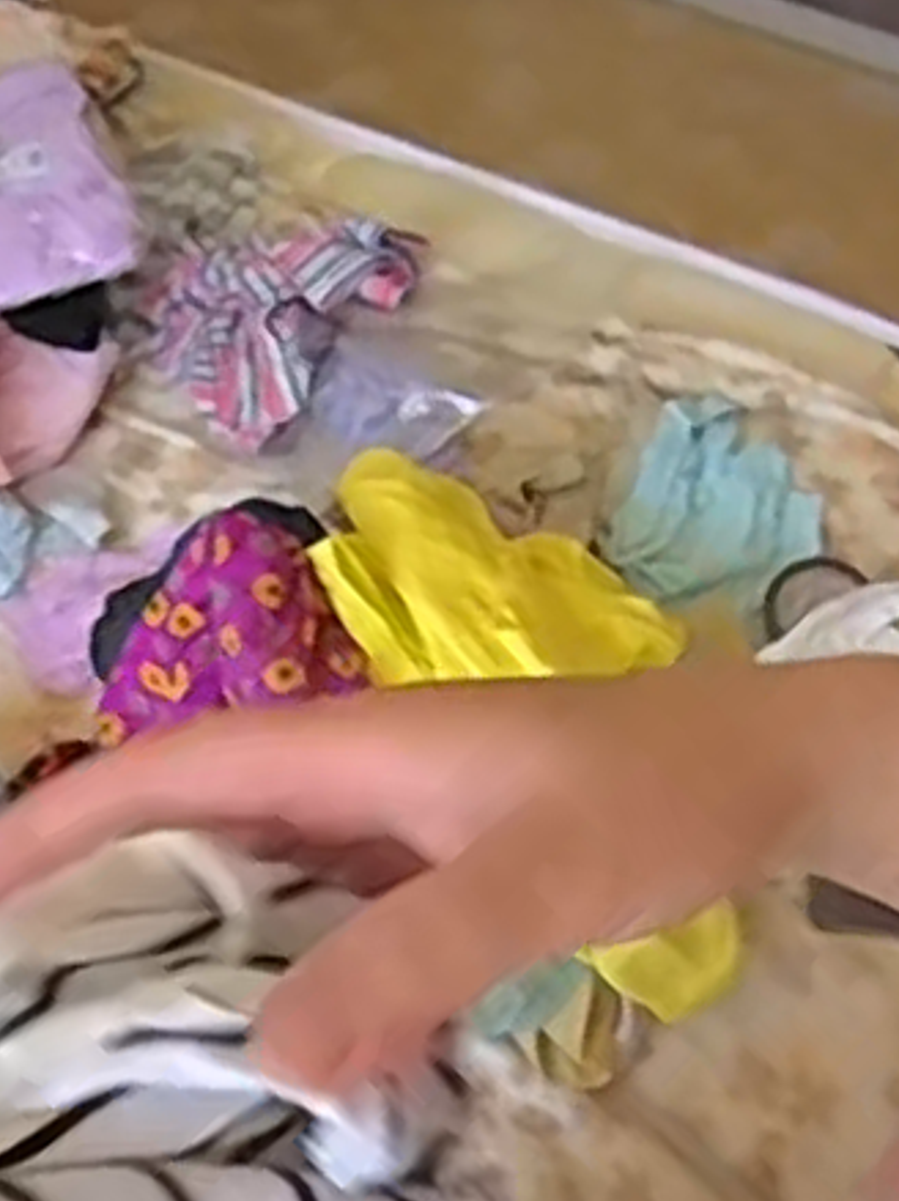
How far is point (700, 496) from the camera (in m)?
1.016
